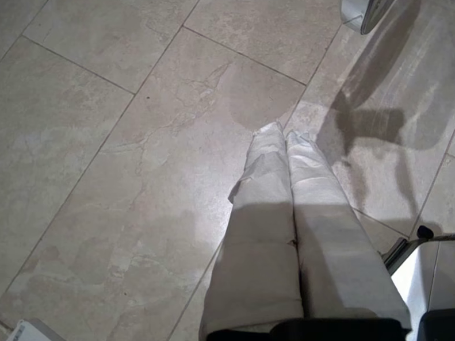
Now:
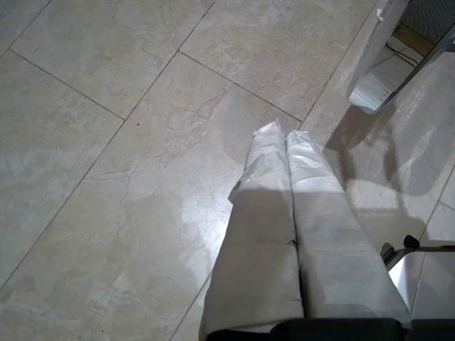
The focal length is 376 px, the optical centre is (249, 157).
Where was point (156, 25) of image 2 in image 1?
[160, 3]
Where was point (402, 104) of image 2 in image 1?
[405, 63]
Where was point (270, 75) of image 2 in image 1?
[273, 43]
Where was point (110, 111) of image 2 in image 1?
[120, 87]
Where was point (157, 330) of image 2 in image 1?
[177, 290]
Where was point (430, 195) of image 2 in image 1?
[437, 148]
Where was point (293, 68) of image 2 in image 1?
[295, 35]
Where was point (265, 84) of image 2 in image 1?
[268, 52]
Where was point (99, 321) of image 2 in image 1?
[122, 284]
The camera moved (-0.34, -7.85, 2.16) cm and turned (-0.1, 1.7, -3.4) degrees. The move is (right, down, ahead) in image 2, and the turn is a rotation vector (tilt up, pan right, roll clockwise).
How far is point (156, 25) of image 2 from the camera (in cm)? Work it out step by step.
Match in image 1: (160, 3)
Lens distortion: small
Corrected for the turn = (160, 3) rotated by (0.1, -1.7, 3.4) degrees = (157, -4)
Parallax in y = -4 - 25 = -29 px
Pixels from centre = -4 - 157 = -161 px
Depth = (focal length × move down - pixels from centre × move ahead) / parallax = (376 × (-7.85) - (-161) × 2.16) / (-29) = (-2951.6 - (-347.76)) / (-29) = -2603.84 / (-29) = 89.8 cm
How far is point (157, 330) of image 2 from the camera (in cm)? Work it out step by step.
Match in image 1: (177, 290)
Lens distortion: small
Corrected for the turn = (177, 290) rotated by (0.1, -1.7, 3.4) degrees = (158, 285)
Parallax in y = 285 - 330 = -45 px
Pixels from centre = 285 - 157 = 128 px
Depth = (focal length × move down - pixels from centre × move ahead) / parallax = (376 × (-7.85) - 128 × 2.16) / (-45) = (-2951.6 - 276.48) / (-45) = -3228.08 / (-45) = 71.7 cm
